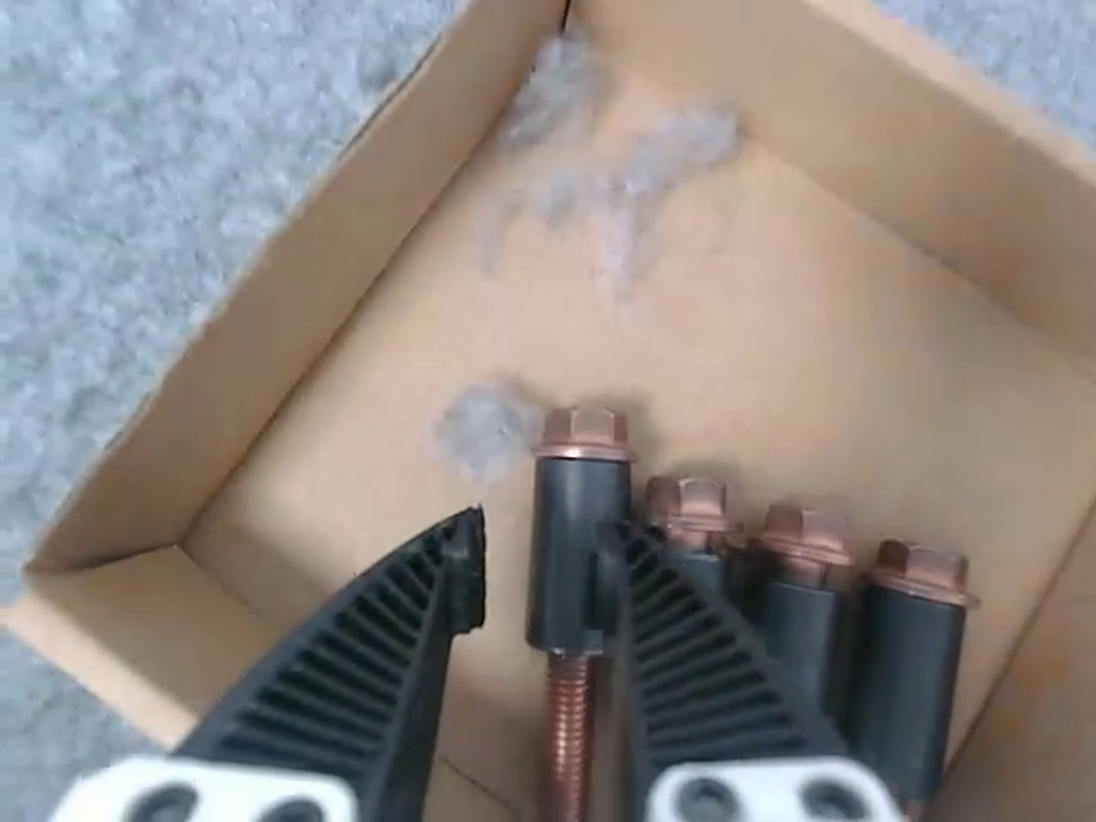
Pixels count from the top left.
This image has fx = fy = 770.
how wide the bolt located at <927, 572> is in centimeters?
Maybe 1.0 cm.
please estimate depth for the bolt located at <927, 572>
Report lengths in centimeters.
The camera is 16.5 cm from the bolt located at <927, 572>.
The bolt located at <927, 572> and the box located at <858, 326>: distance in centimeters?
About 6.7 cm, straight-line.
